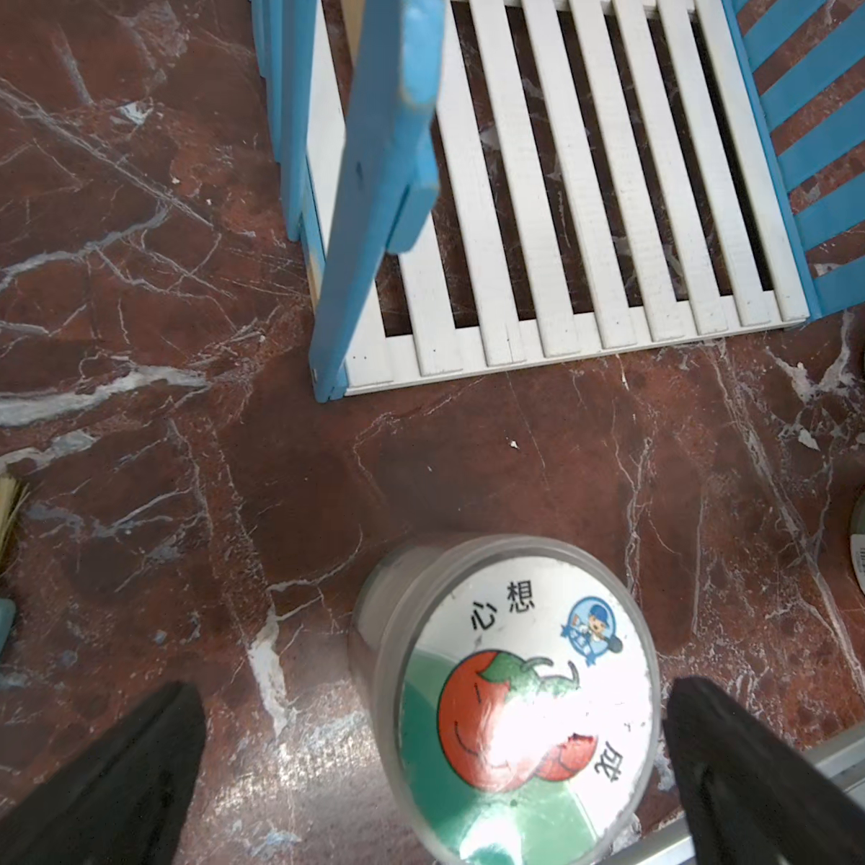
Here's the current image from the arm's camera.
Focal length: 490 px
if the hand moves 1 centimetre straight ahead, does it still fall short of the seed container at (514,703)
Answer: Yes.
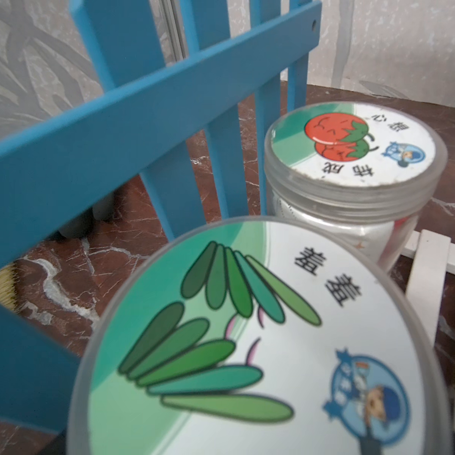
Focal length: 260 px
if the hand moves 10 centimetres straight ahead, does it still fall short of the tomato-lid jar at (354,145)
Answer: No.
